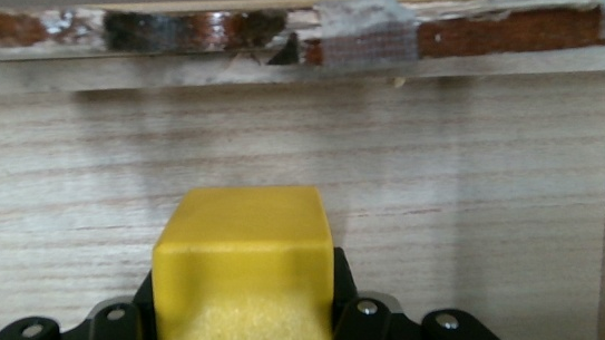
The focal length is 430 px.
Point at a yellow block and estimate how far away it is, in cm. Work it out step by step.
Pixel: (244, 269)
Edge pixels: (154, 282), (332, 282)
Size in pixels = 332 - 154 = 178 px
Real size ~ 4.7 cm
Distance = focal length * real size / size in pixels = 430 * 4.7 / 178 = 11.4 cm
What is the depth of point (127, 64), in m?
0.107
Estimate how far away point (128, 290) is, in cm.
16.6
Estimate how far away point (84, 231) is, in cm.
16.1
